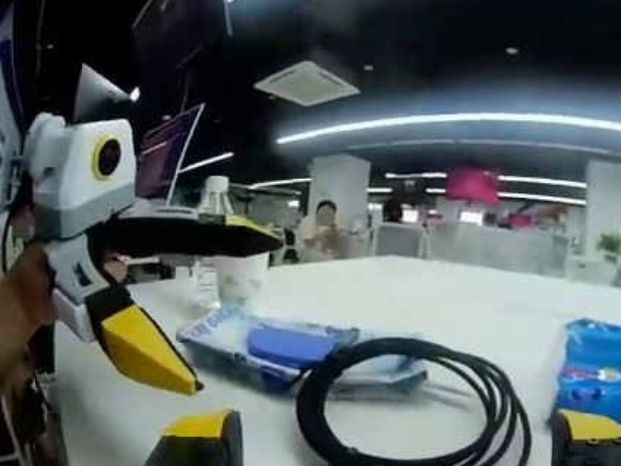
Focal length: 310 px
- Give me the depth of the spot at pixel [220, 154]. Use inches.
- 221 in
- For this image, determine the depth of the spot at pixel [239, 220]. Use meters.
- 0.24 m
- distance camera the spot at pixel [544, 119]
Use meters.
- 3.12 m
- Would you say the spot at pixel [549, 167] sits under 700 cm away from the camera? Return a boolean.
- true
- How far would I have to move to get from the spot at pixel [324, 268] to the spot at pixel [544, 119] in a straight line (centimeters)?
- 411 cm
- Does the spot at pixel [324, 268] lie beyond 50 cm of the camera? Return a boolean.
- true
